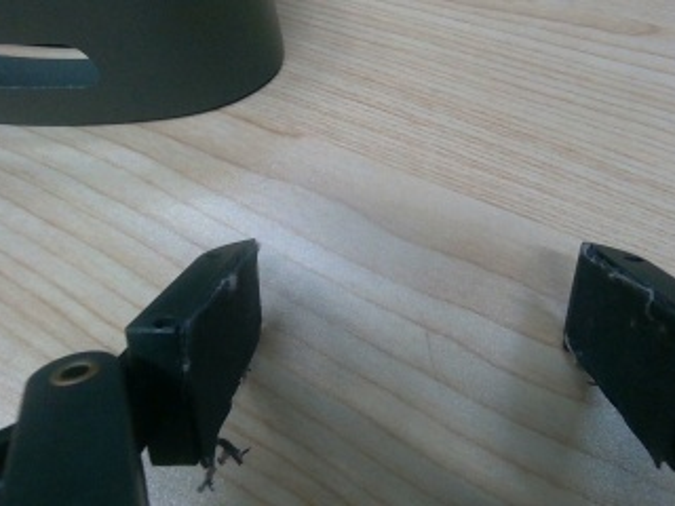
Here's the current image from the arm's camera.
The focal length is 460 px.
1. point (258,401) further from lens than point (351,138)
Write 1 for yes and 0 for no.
0
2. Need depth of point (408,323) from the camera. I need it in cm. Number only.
14.3
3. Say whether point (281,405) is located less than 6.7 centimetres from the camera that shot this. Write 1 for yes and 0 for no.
0
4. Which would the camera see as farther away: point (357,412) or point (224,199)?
point (224,199)
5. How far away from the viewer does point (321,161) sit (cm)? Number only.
17.8
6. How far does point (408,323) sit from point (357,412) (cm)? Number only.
3.1
